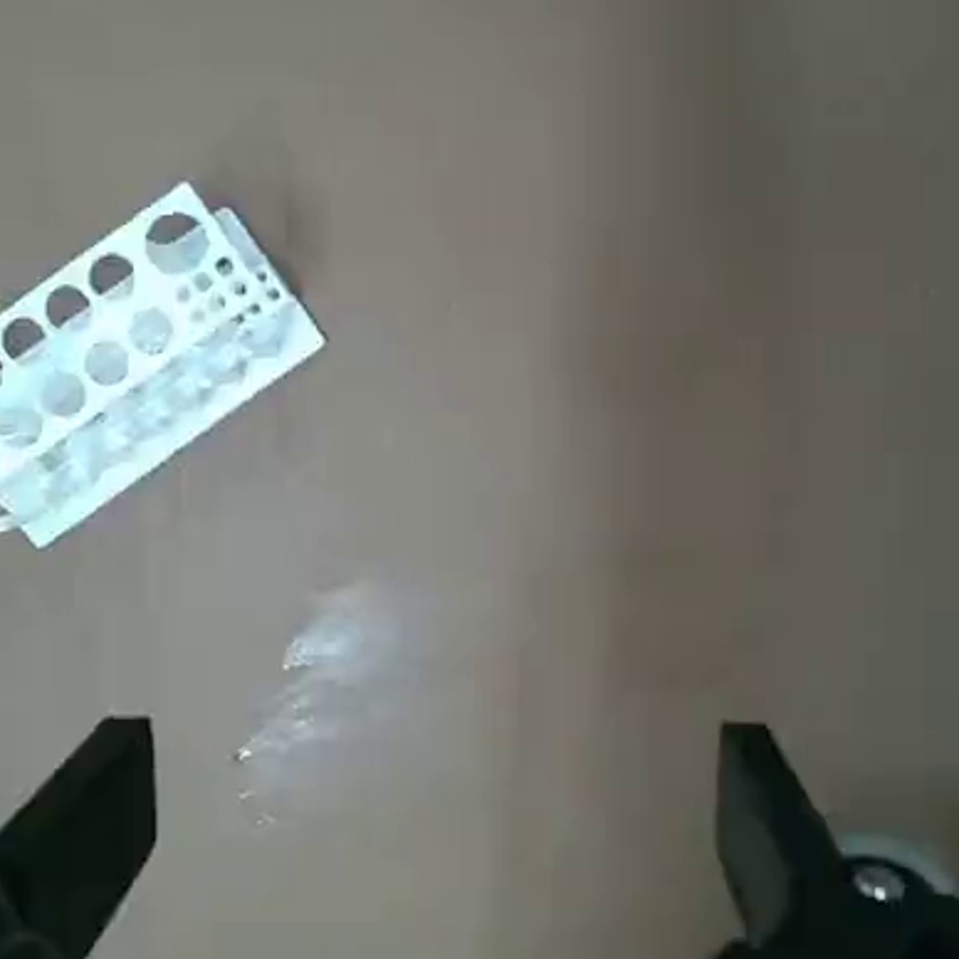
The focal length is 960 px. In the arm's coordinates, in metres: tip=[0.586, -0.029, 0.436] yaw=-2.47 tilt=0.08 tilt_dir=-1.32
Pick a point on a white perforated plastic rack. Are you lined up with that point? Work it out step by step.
White perforated plastic rack: at (174, 320)
Going straight down, the gripper lands at: (470, 469)
Offset right in the image ≈ -0.149 m
Offset up in the image ≈ 0.088 m
Image right, in the arm's axes = (cos(yaw), sin(yaw)) = (cos(-2.47), sin(-2.47)) = (-0.783, -0.622)
Image up, in the arm's axes = (-sin(yaw), cos(yaw)) = (0.622, -0.783)
Move = offset right · image right + offset up · image up = -0.149 · (-0.783, -0.622) + 0.088 · (0.622, -0.783) = (0.171, 0.024) m
Goal = tip + move = (0.586, -0.029) + (0.171, 0.024) = (0.757, -0.005) m
Length of the move = √(0.171² + 0.024²) = 0.173 m
Lined up (within 0.02 m)? 0.173 ≥ 0.02, so no
